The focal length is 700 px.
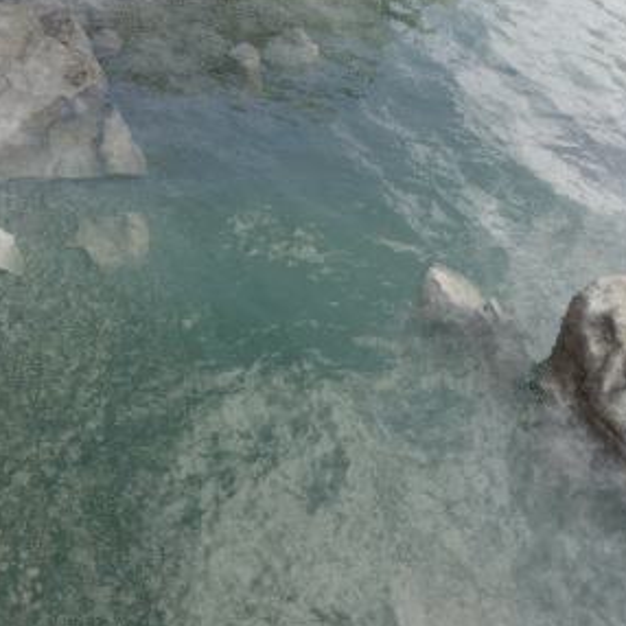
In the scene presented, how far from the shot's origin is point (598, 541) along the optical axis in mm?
11727

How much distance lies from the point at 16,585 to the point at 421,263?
10.6 m

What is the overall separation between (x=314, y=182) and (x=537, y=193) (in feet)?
23.1

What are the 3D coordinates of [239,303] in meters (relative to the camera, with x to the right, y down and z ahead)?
(-1.38, -0.15, 14.11)

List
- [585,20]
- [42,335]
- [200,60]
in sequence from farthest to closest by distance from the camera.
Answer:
1. [585,20]
2. [200,60]
3. [42,335]

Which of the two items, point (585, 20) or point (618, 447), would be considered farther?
point (585, 20)

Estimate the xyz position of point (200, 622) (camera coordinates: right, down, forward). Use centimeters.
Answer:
(-152, 431, 963)

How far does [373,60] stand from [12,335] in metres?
14.7

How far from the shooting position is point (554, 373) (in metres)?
12.2

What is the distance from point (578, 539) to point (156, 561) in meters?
7.10

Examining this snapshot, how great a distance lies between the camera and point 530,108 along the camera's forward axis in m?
23.5

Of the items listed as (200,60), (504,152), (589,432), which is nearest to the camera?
(589,432)

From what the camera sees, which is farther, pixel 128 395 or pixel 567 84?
pixel 567 84

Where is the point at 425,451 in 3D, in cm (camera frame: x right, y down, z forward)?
(211, 258, 1257)

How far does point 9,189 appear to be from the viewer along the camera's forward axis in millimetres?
14113

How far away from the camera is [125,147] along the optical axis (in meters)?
15.2

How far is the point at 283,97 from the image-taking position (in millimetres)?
19196

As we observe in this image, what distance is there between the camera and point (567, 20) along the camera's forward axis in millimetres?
28689

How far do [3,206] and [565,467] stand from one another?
11.3 metres

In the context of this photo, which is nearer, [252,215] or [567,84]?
[252,215]

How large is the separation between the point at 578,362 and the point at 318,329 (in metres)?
5.14

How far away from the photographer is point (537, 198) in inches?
782

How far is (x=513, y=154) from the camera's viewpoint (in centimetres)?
2122
